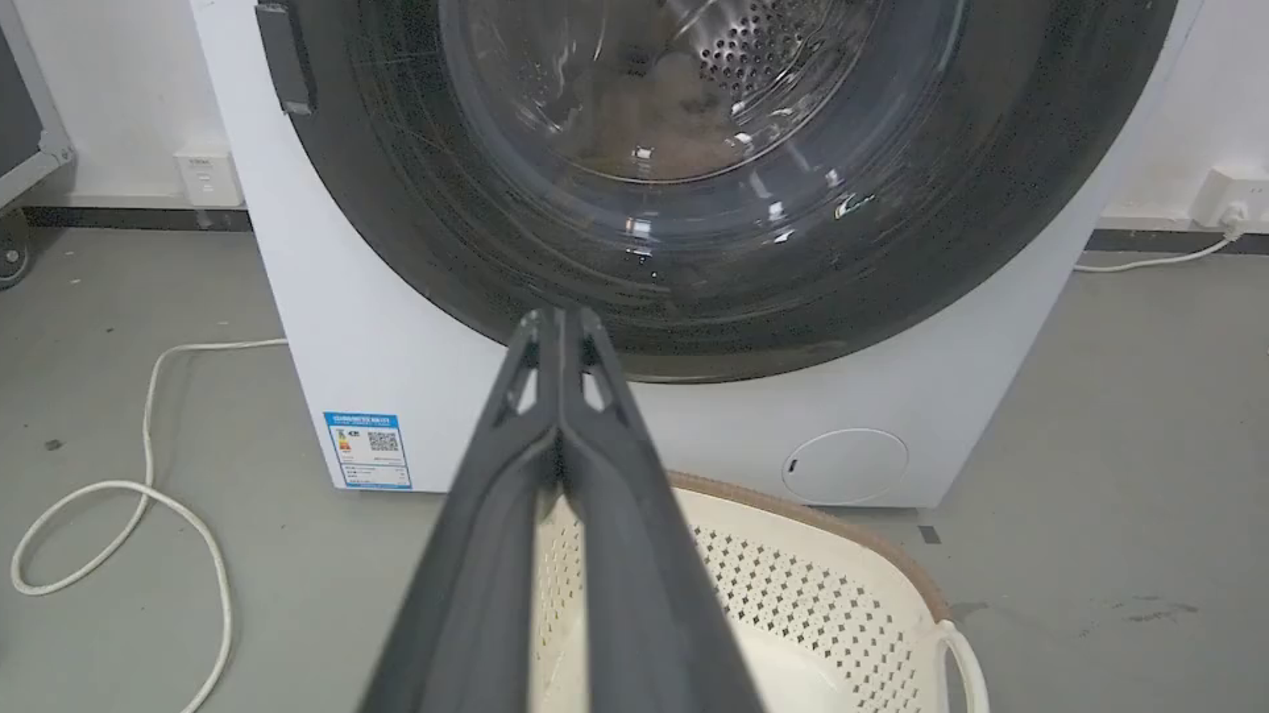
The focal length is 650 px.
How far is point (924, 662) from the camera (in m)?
0.425
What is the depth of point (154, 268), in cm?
104.9
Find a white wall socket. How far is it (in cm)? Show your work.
Pixel: (1238, 186)
Edges: (1203, 184), (1262, 213)
Span in the image = sqrt((1262 - 1203)**2 + (213 - 184)**2) = 66 px
Actual span ~ 10.4 cm
Depth = focal length * actual span / span in the image = 650 * 10.4 / 66 = 102.4 cm
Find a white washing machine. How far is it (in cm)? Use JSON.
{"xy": [716, 83], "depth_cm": 44.3}
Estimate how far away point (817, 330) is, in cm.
44.2
